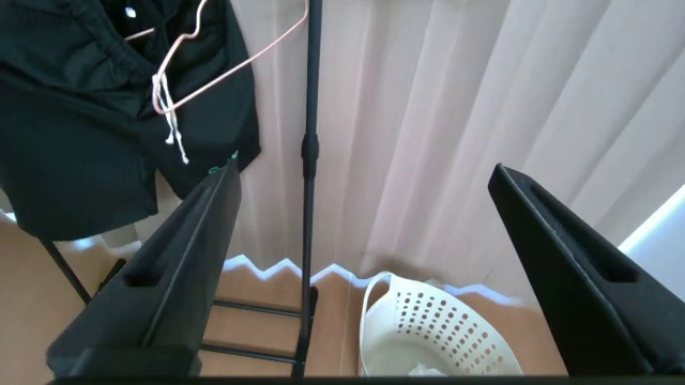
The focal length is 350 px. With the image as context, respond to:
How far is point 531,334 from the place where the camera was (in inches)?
55.75

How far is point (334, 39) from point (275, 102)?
23.4 cm

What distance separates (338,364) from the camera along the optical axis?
114.7 centimetres

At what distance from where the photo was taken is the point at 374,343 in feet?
3.48

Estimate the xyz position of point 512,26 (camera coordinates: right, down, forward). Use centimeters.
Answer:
(34.2, -33.3, 67.2)

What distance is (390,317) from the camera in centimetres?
105.5

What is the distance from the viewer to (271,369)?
110.6 centimetres

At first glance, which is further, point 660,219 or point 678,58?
point 660,219

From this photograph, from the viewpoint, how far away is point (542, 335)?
4.633 ft

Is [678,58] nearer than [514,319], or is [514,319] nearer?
[678,58]

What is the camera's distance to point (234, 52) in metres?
0.73

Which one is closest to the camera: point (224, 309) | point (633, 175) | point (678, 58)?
point (678, 58)

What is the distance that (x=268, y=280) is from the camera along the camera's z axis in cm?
134.4

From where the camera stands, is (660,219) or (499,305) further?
(499,305)

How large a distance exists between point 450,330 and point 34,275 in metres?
1.50

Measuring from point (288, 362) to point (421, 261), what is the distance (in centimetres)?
58.9

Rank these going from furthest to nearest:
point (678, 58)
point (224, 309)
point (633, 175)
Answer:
point (224, 309), point (633, 175), point (678, 58)

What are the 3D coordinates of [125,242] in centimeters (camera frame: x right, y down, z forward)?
(-80.7, 18.1, 129.4)

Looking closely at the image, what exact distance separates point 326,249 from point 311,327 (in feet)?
0.94

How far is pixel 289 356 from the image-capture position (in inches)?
44.77

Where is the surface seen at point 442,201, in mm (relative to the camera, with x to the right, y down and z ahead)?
(324, 22, 1081)

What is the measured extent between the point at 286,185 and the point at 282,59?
16.80 inches

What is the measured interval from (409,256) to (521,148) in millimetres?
572
